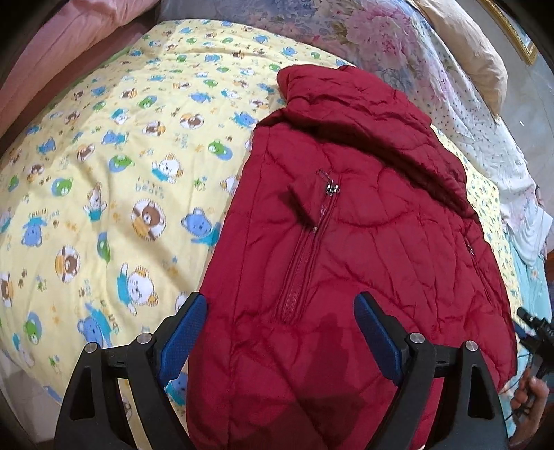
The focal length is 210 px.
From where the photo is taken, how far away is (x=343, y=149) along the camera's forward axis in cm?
28.0

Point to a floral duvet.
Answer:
(381, 42)

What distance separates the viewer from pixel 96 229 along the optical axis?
0.141m

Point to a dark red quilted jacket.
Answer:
(364, 225)

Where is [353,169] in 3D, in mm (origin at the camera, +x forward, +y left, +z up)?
(264, -98, 84)

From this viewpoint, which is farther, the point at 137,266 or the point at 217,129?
the point at 217,129

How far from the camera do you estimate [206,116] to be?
26.6 centimetres

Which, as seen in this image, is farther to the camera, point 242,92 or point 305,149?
point 242,92

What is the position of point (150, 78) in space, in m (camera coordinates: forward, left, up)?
(0.271, 0.241, 0.289)

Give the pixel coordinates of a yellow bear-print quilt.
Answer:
[104, 180]

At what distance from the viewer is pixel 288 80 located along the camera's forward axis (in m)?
0.309

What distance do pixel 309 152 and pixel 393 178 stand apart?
0.133 meters

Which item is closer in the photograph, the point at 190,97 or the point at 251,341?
the point at 251,341

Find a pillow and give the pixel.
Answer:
[467,52]

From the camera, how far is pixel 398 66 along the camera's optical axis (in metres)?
0.439

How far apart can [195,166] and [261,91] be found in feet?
0.843

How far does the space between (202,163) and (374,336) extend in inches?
9.11

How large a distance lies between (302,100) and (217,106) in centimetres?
13.1

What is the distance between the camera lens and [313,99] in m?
0.272

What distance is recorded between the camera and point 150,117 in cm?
22.3

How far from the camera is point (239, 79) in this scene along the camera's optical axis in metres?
0.360
